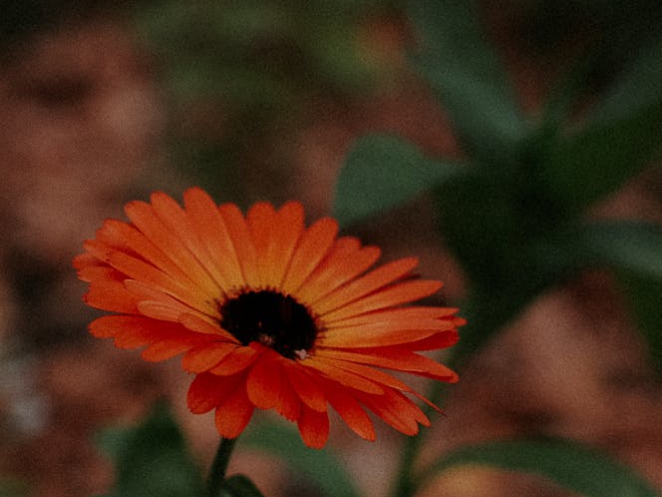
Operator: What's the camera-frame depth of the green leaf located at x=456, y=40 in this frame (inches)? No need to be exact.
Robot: It's about 13 in away.
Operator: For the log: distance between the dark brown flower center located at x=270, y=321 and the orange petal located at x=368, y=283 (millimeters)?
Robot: ~20 mm
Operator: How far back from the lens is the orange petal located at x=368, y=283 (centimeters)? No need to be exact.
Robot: Maybe 23 cm.
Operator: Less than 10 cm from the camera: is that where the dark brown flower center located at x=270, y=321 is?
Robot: no
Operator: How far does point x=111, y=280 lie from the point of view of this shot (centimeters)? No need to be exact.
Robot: I'd say 20 cm.
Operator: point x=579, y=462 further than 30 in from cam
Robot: no
